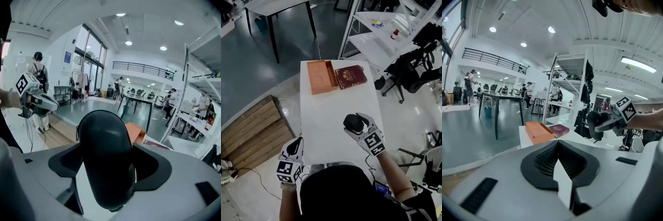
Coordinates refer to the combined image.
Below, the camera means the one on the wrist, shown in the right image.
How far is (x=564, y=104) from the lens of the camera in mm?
1139

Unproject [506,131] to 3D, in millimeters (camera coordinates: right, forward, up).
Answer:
(-981, 1221, -452)

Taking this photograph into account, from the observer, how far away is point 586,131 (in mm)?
1384

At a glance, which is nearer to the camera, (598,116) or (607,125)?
(607,125)

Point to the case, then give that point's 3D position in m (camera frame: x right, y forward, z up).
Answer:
[597, 124], at (0.178, 0.226, -0.057)

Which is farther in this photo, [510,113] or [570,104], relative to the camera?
[510,113]

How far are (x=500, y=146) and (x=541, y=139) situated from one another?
2.850 feet

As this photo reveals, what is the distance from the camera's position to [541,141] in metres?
0.488

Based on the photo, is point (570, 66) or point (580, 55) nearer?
point (580, 55)

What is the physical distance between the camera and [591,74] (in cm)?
103.4

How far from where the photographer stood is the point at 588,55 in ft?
5.805

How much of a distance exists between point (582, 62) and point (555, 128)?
3.990ft

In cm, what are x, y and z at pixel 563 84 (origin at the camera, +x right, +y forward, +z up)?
(24.3, 132.6, 56.3)

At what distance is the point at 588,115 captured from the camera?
245 mm

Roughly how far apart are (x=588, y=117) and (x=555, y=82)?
3.927ft

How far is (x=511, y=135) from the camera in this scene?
1160 millimetres

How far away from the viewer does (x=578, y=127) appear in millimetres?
1384

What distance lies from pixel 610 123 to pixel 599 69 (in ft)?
12.060
